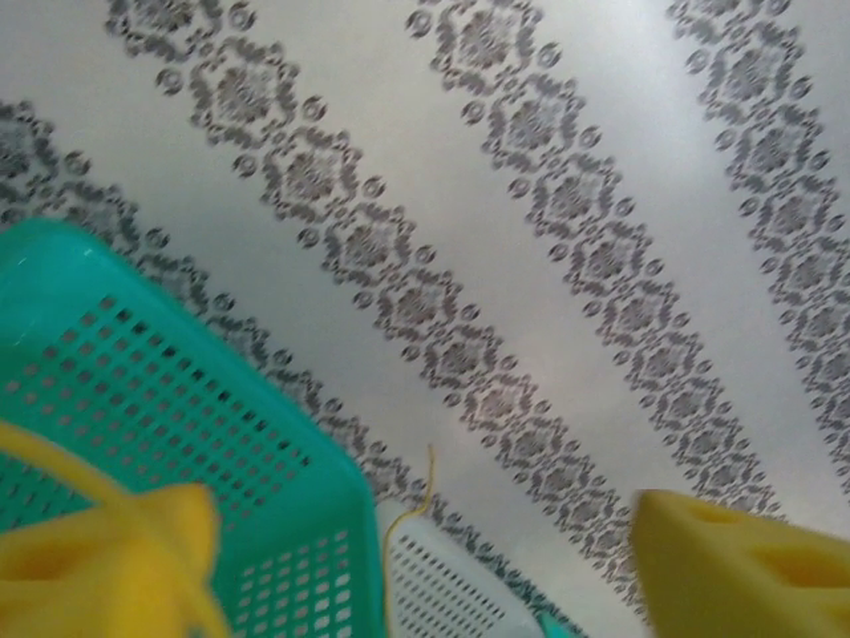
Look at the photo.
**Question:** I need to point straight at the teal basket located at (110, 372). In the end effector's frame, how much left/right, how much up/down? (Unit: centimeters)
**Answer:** Left 17.5 cm, down 8.2 cm

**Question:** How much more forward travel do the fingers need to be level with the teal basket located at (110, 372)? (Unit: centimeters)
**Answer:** 18.0 cm

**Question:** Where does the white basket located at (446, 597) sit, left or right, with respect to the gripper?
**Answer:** Right

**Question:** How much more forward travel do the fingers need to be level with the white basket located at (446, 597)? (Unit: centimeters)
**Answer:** 23.0 cm

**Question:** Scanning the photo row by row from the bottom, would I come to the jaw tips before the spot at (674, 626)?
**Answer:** No

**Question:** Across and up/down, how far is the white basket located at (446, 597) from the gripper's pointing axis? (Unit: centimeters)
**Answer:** Right 2.4 cm, down 33.6 cm

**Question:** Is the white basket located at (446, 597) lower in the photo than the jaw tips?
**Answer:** Yes

